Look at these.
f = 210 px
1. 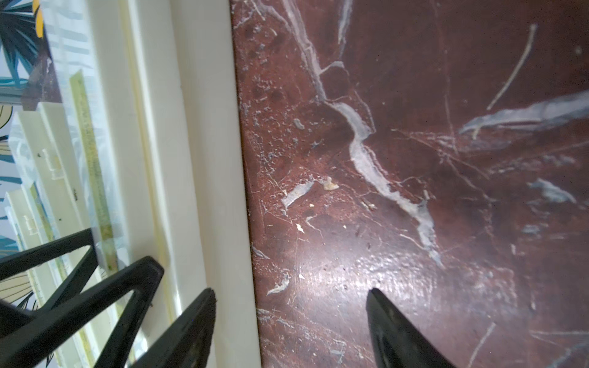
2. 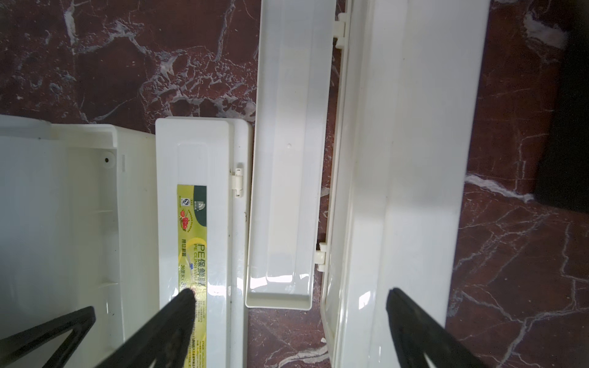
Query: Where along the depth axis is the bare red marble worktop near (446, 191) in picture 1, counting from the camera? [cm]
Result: Looks like 11.5 centimeters.
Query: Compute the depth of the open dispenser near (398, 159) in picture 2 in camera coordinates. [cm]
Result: About 13.6 centimeters.
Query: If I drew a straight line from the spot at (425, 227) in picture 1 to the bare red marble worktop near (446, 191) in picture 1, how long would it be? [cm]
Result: About 2.3 centimeters.
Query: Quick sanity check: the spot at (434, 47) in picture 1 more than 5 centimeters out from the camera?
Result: Yes
